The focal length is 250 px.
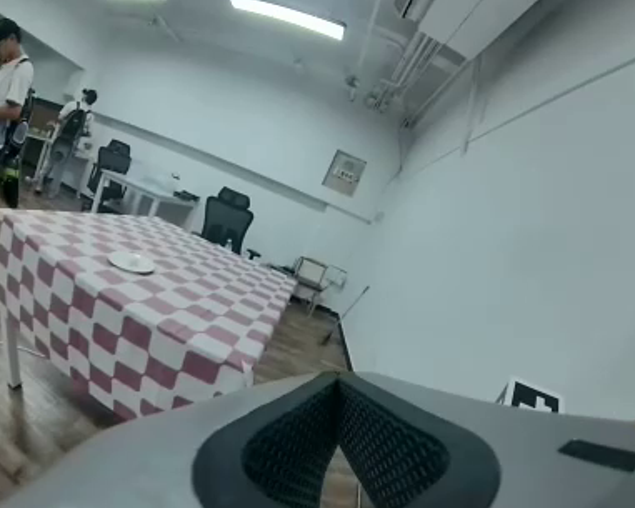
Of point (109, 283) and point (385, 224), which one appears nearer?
point (109, 283)

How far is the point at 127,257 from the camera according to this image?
71.7 centimetres

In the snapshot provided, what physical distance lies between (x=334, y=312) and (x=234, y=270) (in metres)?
2.55

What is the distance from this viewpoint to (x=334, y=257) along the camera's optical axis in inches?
136.02

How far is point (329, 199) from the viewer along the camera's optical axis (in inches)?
132.46

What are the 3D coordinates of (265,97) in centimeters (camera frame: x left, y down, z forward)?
(73.8, -217.9, 314.8)

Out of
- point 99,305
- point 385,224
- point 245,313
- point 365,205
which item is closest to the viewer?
point 99,305

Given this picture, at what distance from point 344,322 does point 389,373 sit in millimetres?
1496

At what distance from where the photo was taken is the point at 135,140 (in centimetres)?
317.5

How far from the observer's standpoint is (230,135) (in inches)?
125.64

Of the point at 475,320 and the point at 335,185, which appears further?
the point at 335,185

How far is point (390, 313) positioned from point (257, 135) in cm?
284.0

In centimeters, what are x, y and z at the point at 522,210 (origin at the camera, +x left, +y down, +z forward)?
(-90.3, -19.1, 90.9)

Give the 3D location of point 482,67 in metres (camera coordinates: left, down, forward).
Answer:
(-1.466, -1.692, 1.683)

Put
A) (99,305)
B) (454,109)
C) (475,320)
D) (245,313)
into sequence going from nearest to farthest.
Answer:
(99,305), (245,313), (475,320), (454,109)

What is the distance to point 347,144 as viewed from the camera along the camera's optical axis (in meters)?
3.29

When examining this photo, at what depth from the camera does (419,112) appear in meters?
2.86

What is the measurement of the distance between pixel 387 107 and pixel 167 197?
10.184 ft

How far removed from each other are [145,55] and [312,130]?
3.04 meters

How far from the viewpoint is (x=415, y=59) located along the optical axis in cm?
204.4

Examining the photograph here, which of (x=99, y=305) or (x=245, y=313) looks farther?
(x=245, y=313)

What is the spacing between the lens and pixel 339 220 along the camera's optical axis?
11.188 feet

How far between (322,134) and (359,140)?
51.8 centimetres
